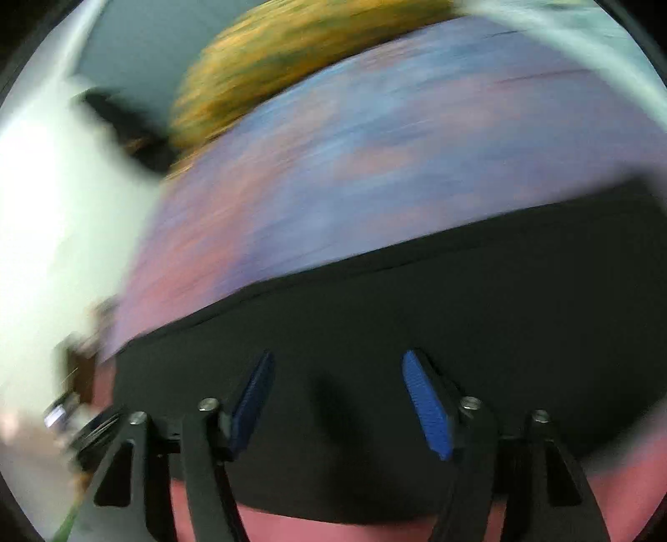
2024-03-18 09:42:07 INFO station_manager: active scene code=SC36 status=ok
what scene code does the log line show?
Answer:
the log line shows scene code SC36.
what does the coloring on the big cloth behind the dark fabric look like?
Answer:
it has a blotchy, blended mix of purple, blue and pink.
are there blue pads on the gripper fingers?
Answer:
yes, both fingers have blue pads on their inner sides.
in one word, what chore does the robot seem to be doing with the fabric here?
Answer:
folding
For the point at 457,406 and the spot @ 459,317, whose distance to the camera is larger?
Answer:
the spot @ 459,317
